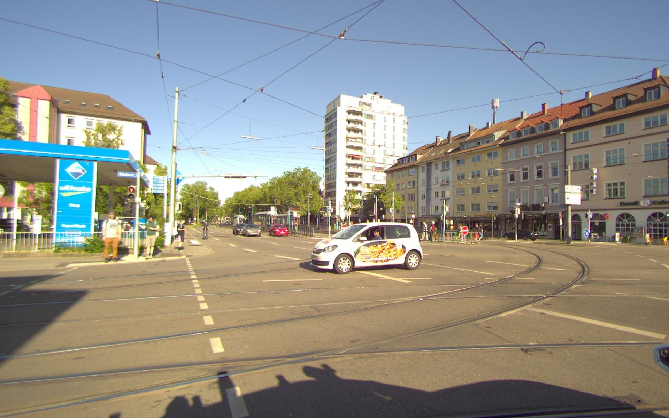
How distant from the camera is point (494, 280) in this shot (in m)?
8.76

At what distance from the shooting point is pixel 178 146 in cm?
2784

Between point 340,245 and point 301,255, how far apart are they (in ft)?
14.2

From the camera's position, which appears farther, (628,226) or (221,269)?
(628,226)

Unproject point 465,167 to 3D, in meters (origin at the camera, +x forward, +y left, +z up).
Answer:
(62.10, -23.19, 7.73)

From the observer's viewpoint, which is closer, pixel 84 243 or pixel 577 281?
pixel 577 281

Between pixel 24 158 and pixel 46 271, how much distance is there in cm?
1491

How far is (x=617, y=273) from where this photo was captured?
10003 millimetres

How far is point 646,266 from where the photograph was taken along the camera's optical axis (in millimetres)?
11655

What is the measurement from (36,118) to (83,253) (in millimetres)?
46494

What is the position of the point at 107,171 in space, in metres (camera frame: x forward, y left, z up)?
(25.36, 16.94, 2.83)

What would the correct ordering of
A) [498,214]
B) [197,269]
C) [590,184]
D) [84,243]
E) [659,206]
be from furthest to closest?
[498,214], [590,184], [659,206], [84,243], [197,269]

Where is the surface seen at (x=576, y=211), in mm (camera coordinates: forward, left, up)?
(45261, -31635, -13)

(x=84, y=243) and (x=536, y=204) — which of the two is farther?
(x=536, y=204)

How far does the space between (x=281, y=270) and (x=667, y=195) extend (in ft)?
149

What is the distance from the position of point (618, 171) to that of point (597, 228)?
8.02 meters

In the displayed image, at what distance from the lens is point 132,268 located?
10.5m

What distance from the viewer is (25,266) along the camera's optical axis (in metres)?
11.3

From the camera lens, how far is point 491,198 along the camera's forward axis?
5695 centimetres

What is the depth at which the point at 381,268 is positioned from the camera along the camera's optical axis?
10.3m

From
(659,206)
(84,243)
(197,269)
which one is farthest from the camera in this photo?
(659,206)

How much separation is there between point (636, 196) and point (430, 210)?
34.6 metres

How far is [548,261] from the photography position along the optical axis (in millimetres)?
13081
